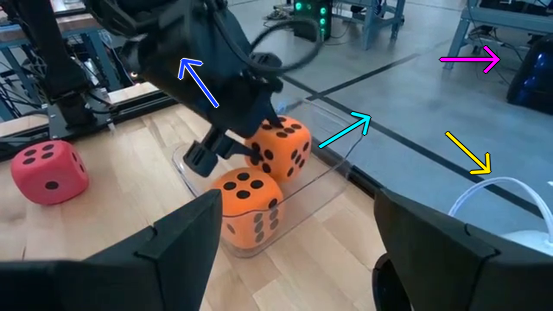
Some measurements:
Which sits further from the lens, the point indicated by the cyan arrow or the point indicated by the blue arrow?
The point indicated by the cyan arrow.

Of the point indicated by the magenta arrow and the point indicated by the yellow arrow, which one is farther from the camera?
The point indicated by the magenta arrow.

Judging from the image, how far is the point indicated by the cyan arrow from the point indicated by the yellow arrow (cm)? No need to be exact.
Approx. 85 centimetres.

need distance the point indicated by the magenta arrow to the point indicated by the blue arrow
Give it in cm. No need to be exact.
Approx. 357 centimetres.

